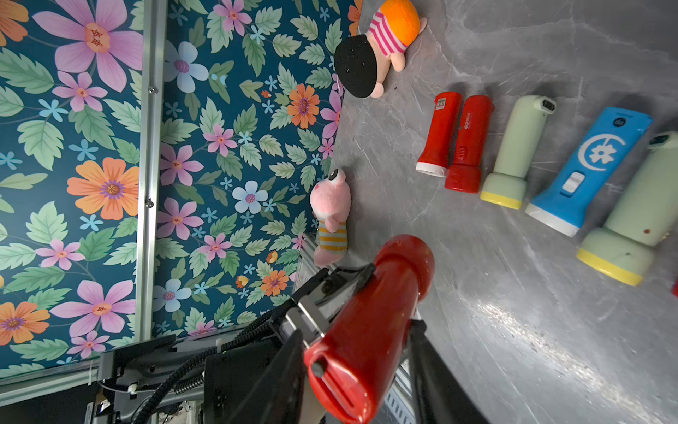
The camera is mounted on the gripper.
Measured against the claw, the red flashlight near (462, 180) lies right.
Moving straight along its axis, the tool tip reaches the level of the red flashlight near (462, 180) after 0.235m.
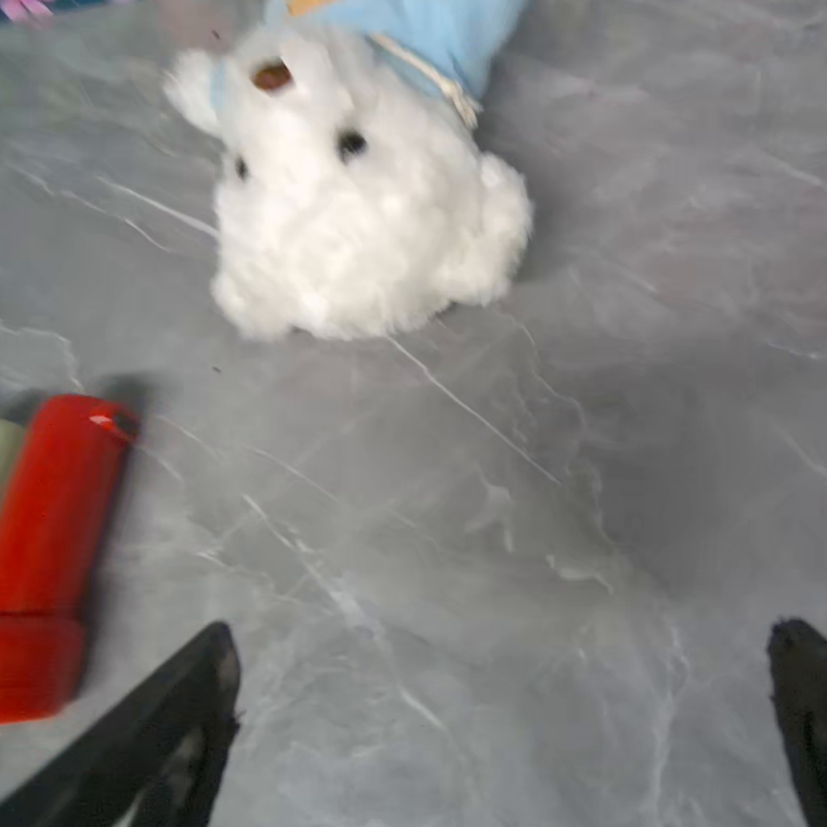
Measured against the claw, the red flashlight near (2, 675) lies left.
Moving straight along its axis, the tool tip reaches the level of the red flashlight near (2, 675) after 0.063m.
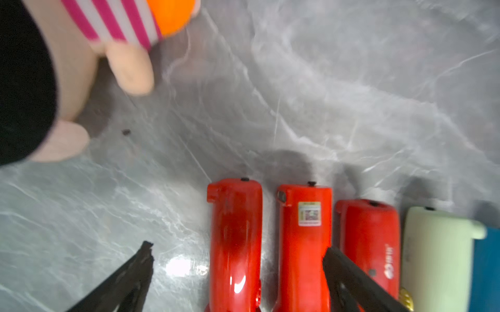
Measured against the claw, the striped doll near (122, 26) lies left.
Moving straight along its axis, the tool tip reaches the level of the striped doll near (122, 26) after 0.055m.
